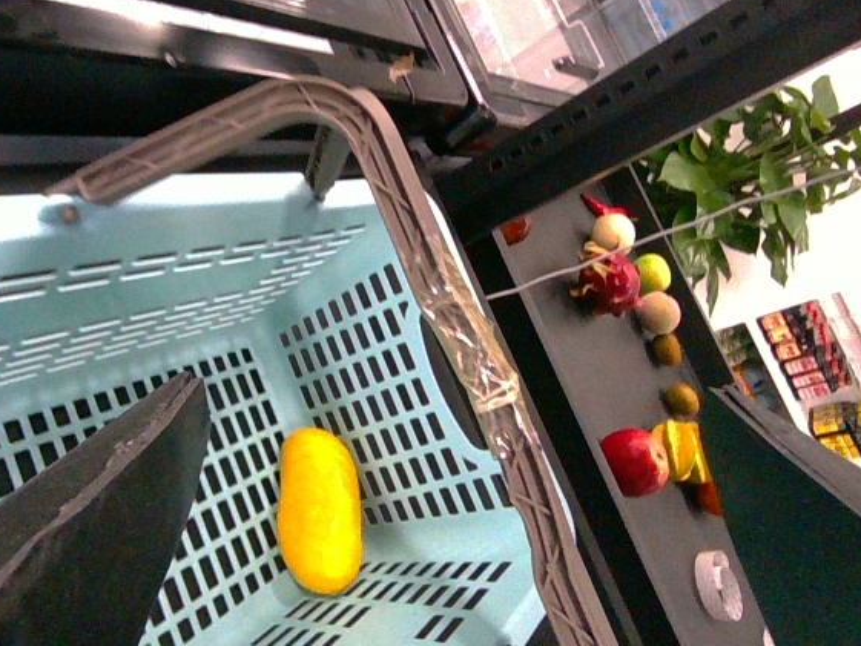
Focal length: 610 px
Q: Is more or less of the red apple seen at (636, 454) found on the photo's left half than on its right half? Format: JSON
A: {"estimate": "less"}
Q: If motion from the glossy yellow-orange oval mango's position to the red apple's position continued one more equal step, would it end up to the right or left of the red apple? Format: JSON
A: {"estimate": "right"}
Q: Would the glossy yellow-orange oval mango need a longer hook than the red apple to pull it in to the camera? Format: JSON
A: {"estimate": "no"}
